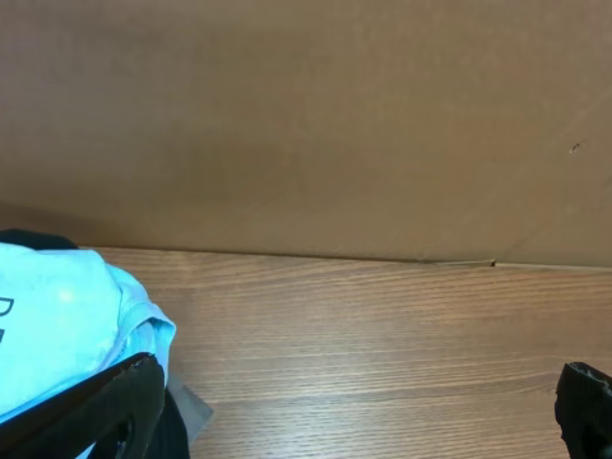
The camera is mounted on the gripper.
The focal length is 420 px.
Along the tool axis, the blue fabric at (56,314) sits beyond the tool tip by 15 centimetres.
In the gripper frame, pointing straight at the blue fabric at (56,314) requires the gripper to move down.
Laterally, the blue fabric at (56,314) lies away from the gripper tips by 20 centimetres to the left.
